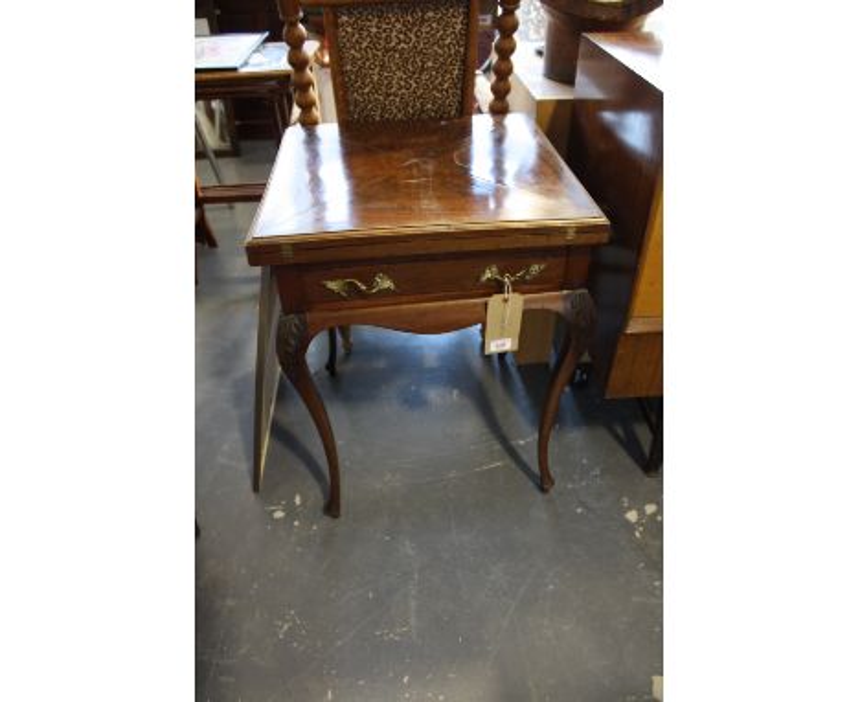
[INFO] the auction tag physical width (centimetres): 5.4
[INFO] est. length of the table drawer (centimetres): 45.4
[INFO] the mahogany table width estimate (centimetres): 55.7
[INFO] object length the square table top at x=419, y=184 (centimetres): 52.3
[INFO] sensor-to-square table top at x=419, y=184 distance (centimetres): 107.7
